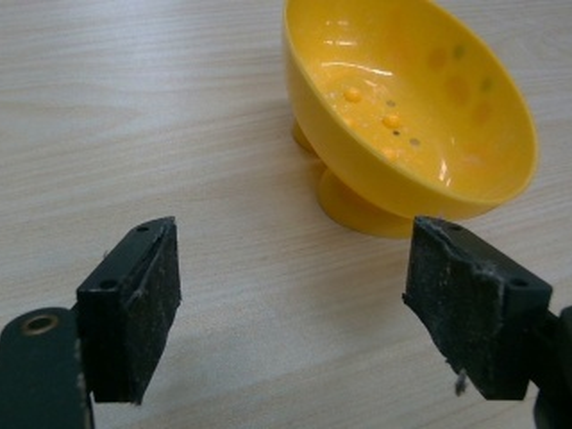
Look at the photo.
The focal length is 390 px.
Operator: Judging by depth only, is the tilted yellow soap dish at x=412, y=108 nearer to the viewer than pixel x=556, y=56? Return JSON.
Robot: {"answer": true}
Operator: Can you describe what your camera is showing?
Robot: A shiny yellow bowl-shaped dish with small holes sits tilted on a light wood-grain surface, with my two dark gripper fingers at the lower left and right.
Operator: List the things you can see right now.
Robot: Yellow dish, wood-grain tabletop, two gripper fingers
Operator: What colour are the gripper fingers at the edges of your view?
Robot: They are black.
